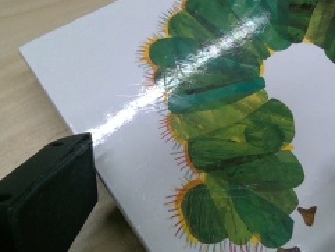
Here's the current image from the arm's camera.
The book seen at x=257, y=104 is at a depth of 0.103 m.
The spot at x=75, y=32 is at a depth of 0.118 m.
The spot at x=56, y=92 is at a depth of 0.106 m.
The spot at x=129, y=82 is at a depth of 0.107 m.
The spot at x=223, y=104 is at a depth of 0.103 m.
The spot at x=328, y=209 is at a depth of 0.087 m.
